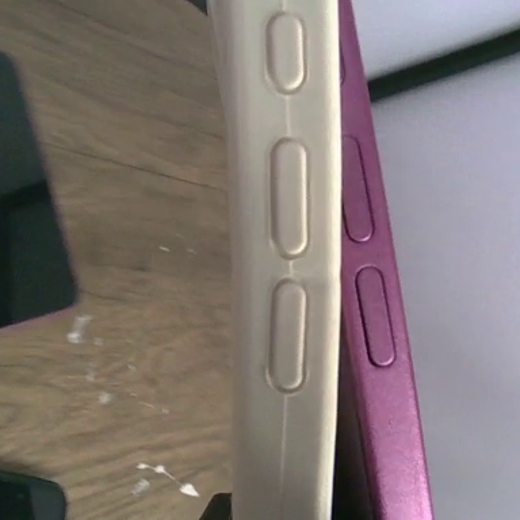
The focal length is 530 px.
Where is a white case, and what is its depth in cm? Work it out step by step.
Pixel: (276, 48)
Opposite edges: (234, 325), (339, 322)
Apparent size = √((339 − 234)² + (325 − 322)²) = 105 px
Real size ≈ 1.1 cm
Distance from the camera = focal length × real size / apparent size = 530 × 1.1 / 105 = 5.6 cm
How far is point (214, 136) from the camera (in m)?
0.481
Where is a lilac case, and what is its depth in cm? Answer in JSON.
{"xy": [381, 447], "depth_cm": 6.3}
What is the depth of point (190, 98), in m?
0.454
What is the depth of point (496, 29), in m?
0.672
